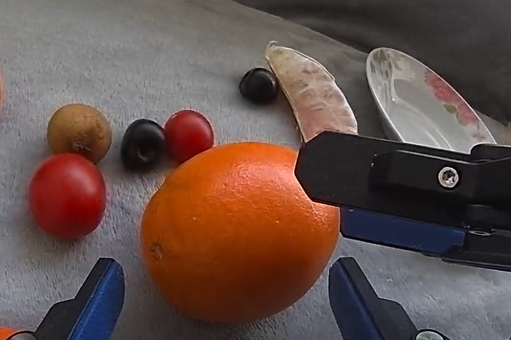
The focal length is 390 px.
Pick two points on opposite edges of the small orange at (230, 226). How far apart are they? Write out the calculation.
Physical span ≈ 5.9 cm
Edge pixels: (184, 163), (289, 306)
Span in pixels = √((289 - 184)² + (306 - 163)²) = 177 px
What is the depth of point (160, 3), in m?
0.260
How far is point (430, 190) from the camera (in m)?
0.078
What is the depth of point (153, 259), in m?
0.117
